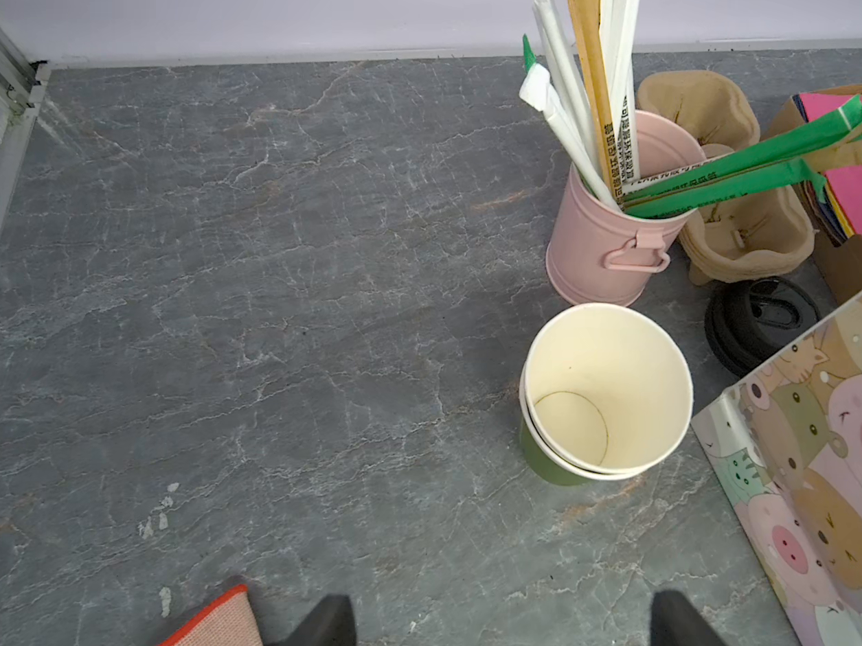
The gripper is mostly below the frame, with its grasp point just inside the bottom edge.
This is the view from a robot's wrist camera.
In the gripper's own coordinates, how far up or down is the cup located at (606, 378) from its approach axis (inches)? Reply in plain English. Shift 2.5 inches down.
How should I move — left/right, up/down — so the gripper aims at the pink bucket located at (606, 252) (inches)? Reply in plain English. Translate 3.3 inches right and 0.1 inches up.
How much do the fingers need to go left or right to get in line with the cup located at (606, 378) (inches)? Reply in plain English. Estimate: 3.1 inches right.
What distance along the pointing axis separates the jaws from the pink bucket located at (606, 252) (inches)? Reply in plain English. 10.5 inches more.
